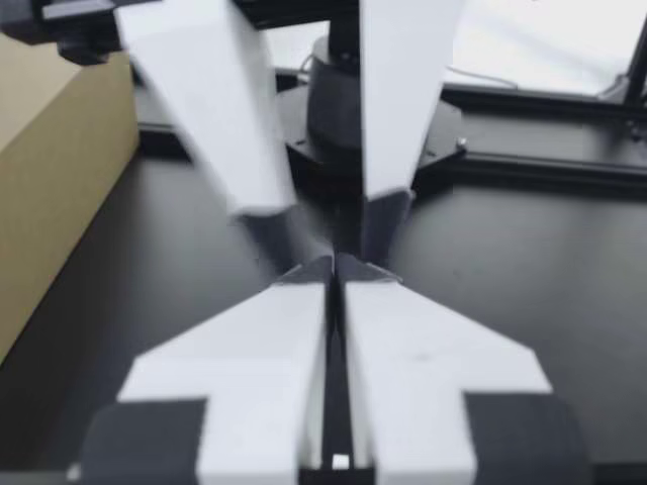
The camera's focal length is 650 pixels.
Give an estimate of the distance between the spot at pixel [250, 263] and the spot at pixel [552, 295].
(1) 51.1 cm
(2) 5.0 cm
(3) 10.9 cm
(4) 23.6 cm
4

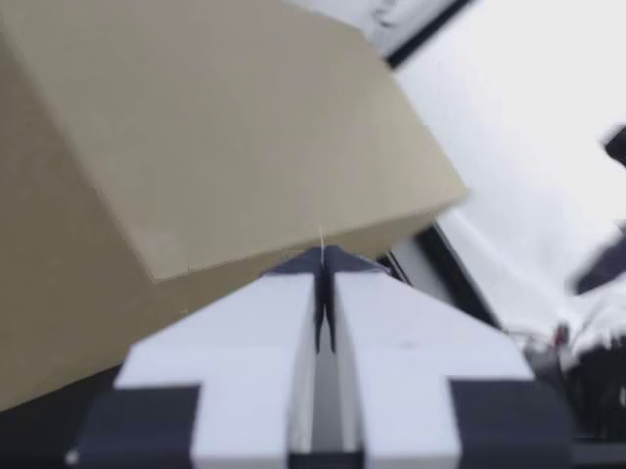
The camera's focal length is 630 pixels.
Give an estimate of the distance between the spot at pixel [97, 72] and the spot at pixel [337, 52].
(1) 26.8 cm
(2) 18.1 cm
1

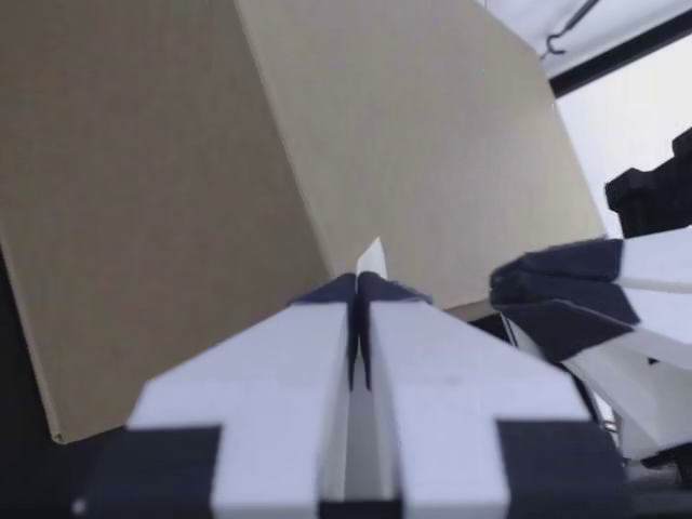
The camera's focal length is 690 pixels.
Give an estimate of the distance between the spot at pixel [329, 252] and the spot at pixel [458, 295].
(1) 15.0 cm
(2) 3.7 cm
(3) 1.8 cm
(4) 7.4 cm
4

